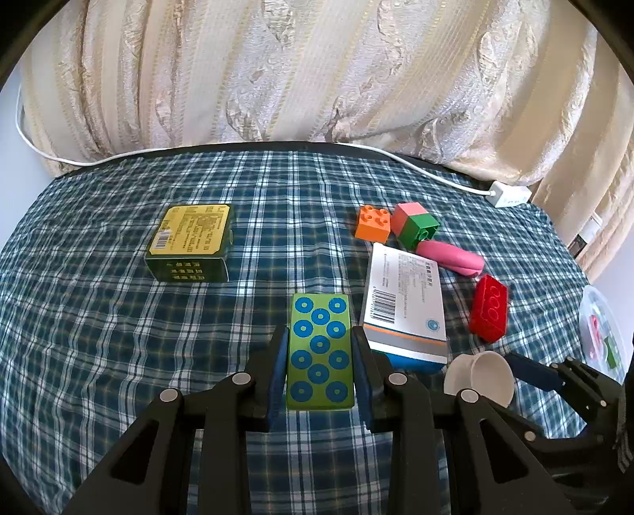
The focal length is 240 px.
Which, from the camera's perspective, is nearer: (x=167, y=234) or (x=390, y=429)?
(x=390, y=429)

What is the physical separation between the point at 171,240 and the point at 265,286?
3.30 inches

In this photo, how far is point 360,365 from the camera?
91mm

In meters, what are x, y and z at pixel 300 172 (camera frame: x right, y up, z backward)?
(-0.024, 0.130, -0.311)

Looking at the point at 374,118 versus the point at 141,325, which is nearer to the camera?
the point at 141,325

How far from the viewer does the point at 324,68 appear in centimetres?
27.5

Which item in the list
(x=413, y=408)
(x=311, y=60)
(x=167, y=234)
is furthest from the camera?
(x=311, y=60)

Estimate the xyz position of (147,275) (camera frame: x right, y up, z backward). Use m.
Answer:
(-0.148, -0.006, -0.175)

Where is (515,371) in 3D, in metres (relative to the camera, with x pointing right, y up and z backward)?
(0.156, -0.081, -0.133)

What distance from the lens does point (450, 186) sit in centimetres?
37.0

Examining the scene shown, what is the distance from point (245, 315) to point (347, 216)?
154 millimetres

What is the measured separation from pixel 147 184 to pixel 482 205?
1.754ft

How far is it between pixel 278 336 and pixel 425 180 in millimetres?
369

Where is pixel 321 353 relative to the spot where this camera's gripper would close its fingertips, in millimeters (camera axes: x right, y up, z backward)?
(2, -5, 21)

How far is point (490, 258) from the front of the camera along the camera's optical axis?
0.839ft

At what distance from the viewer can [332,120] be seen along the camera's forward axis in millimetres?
348

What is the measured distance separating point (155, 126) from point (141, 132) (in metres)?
0.033

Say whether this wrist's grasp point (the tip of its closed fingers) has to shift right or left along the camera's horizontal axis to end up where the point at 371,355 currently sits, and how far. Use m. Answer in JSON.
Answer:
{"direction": "right", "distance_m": 0.022}

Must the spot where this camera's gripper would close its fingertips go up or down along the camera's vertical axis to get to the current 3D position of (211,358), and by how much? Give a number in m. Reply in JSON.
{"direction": "down", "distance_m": 0.024}

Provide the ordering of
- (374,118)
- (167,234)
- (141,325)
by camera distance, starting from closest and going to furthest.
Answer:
(141,325) < (167,234) < (374,118)

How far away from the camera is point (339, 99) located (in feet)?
1.031

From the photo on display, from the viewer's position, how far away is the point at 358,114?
33.8 centimetres

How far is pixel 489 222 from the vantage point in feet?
1.034

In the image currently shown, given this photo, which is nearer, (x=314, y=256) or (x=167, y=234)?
(x=167, y=234)

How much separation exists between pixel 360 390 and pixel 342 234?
17.3cm

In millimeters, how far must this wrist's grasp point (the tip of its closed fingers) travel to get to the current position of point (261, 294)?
68

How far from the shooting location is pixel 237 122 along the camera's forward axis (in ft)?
1.111
